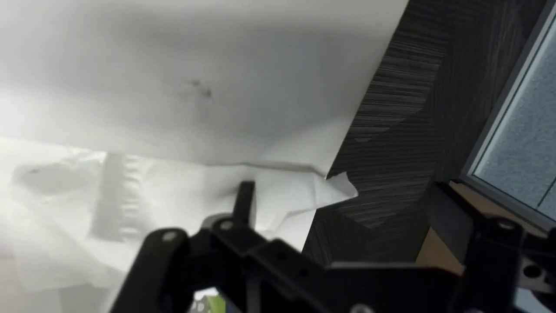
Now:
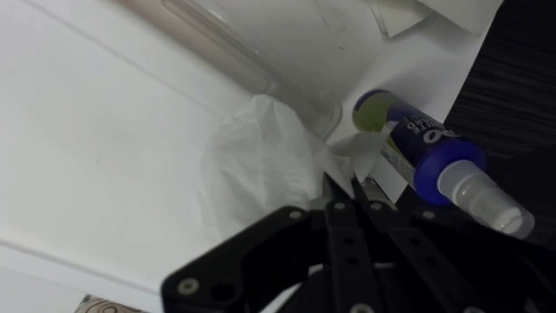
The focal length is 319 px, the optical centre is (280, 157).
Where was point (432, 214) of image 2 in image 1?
on the gripper
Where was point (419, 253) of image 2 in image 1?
on the gripper
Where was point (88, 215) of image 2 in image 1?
out of view
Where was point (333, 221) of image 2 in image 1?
on the gripper
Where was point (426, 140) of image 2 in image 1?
out of view
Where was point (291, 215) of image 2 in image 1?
on the gripper
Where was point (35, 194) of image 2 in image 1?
out of view
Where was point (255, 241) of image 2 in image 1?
on the gripper
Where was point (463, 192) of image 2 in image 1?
out of view
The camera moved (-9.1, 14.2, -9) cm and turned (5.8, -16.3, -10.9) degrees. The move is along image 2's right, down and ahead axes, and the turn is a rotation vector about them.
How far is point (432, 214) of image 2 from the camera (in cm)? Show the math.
In image 1: it moves with the camera, so can't triangulate
Depth by eye ≈ 11.9 cm
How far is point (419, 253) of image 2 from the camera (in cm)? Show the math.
In image 1: it moves with the camera, so can't triangulate
Depth by eye ≈ 9.2 cm
